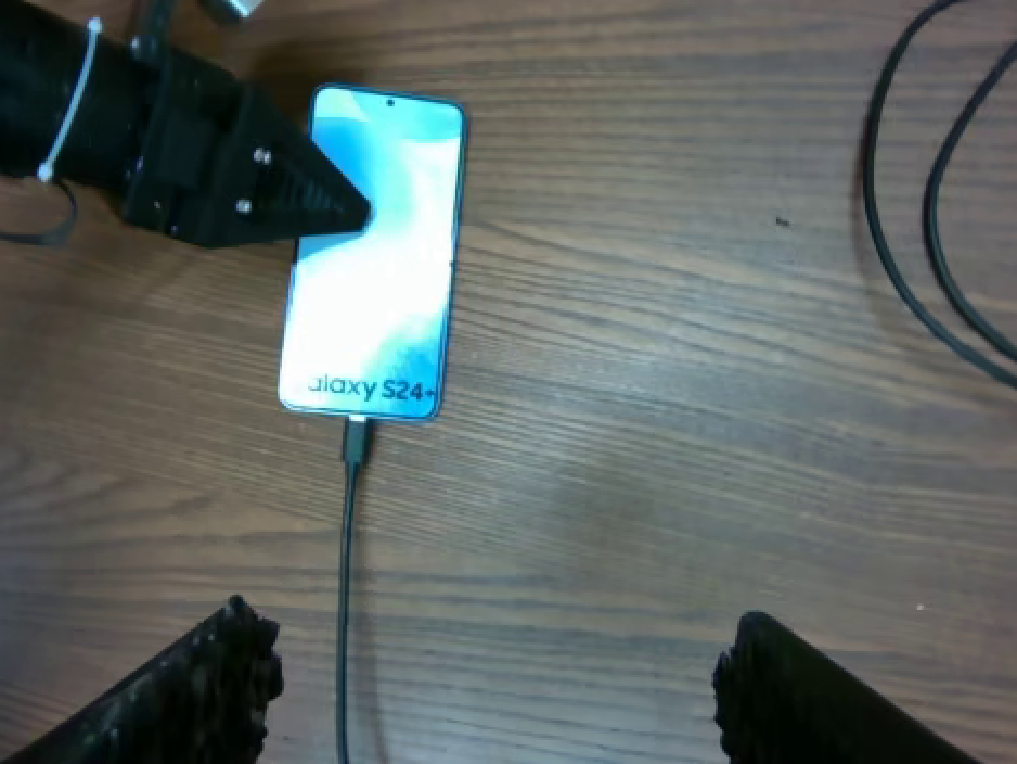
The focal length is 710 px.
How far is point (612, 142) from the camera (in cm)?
34.2
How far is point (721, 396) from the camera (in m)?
0.33
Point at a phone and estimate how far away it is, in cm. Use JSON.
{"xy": [369, 302], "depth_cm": 34.8}
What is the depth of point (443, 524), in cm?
34.3
